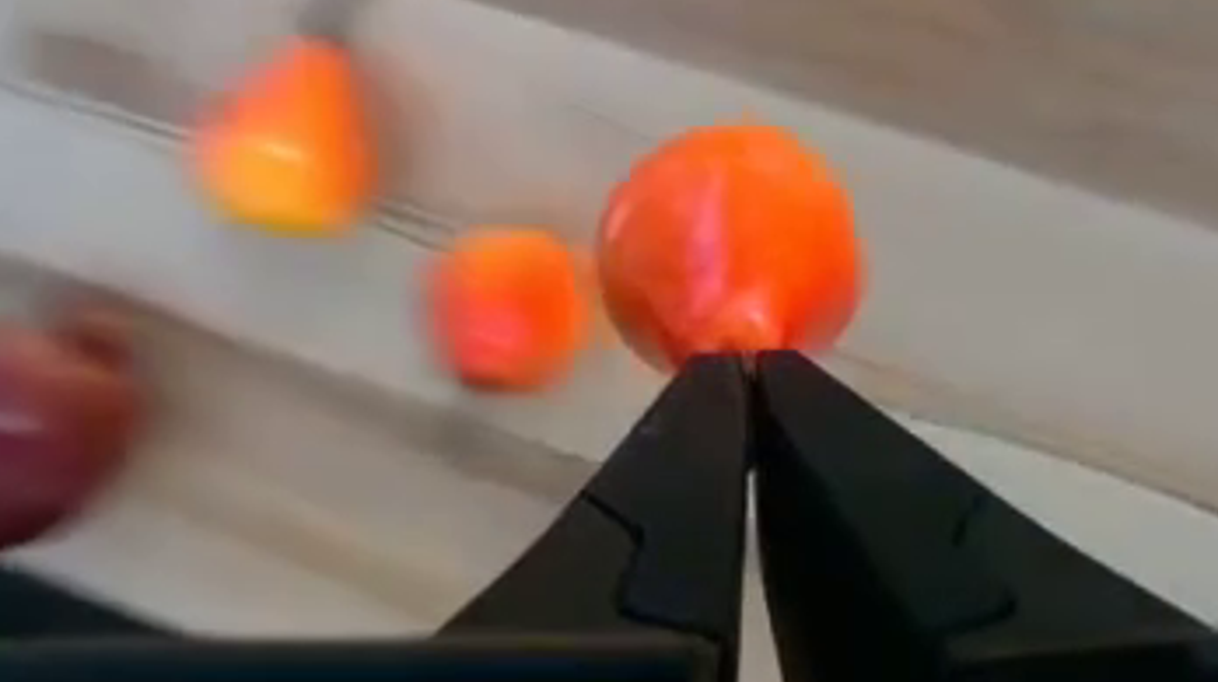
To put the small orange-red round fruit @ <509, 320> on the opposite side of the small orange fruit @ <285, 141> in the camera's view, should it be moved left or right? left
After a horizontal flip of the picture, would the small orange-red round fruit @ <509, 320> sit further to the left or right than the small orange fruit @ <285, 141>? left
